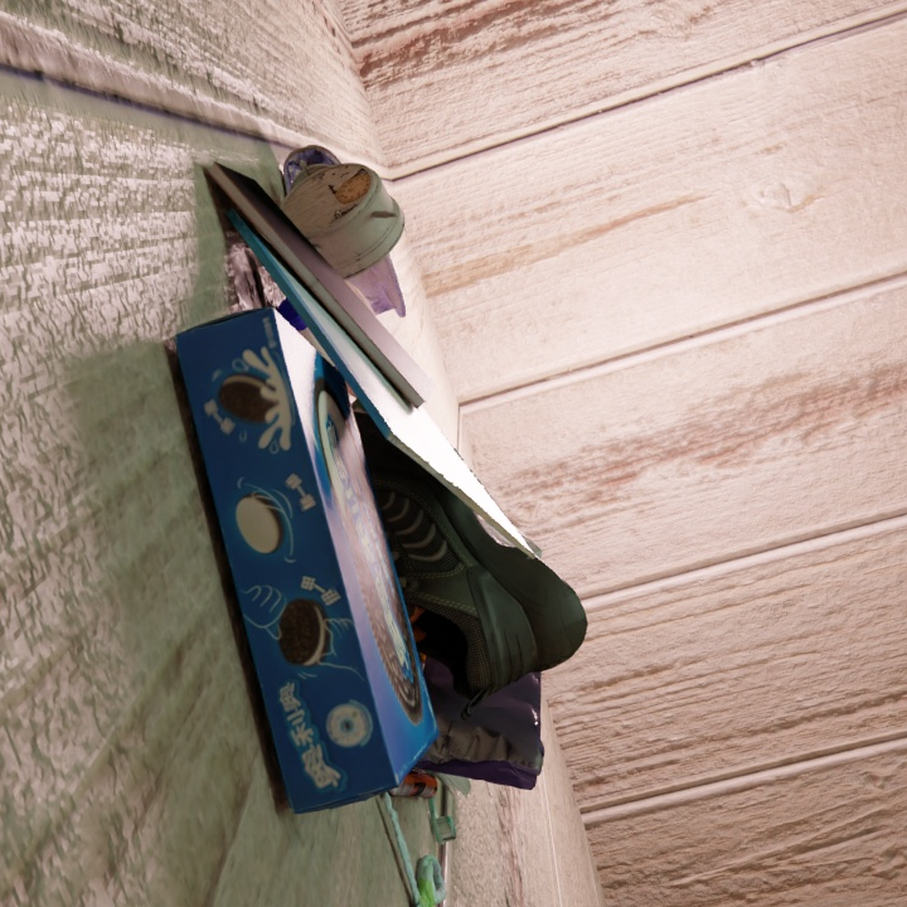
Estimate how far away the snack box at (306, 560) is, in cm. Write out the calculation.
Opposite edges: (246, 311), (370, 797)
Physical size ≈ 27.3 cm
Size in pixels = √((370 − 246)² + (797 − 311)²) = 502 px
Focal length ≈ 1160 px
Depth = focal length × physical size / size in pixels = 1160 × 27.3 / 502 = 63.1 cm
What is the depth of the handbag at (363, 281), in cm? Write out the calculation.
Opposite edges: (298, 147), (384, 312)
Physical size ≈ 17.9 cm
Size in pixels = √((384 − 298)² + (312 − 147)²) = 186 px
Depth = focal length × physical size / size in pixels = 1160 × 17.9 / 186 = 111.6 cm
